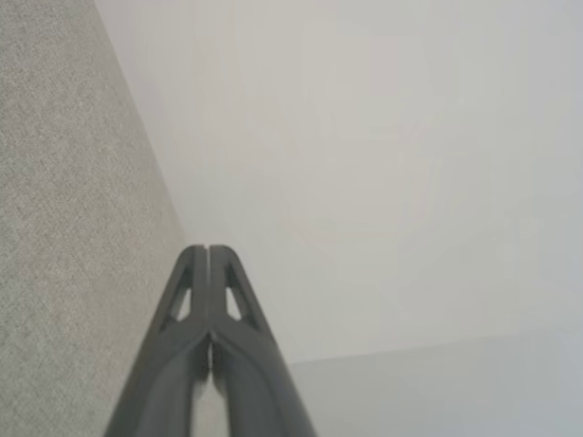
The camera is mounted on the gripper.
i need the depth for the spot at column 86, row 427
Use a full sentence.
Looking through the camera, the spot at column 86, row 427 is about 21.8cm away.
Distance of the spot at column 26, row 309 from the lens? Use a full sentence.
Measured from the camera, the spot at column 26, row 309 is 19.0cm away.
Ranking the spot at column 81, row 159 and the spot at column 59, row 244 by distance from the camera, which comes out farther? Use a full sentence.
As for the spot at column 81, row 159 and the spot at column 59, row 244, the farther away is the spot at column 81, row 159.
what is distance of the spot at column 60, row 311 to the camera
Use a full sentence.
In camera coordinates, the spot at column 60, row 311 has a depth of 21.1cm.
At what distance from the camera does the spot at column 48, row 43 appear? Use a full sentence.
The camera sees the spot at column 48, row 43 at a depth of 24.4cm.
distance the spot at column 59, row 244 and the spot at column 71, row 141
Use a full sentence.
Going straight from the spot at column 59, row 244 to the spot at column 71, row 141 covers 6.6cm.
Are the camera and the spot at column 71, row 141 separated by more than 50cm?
No
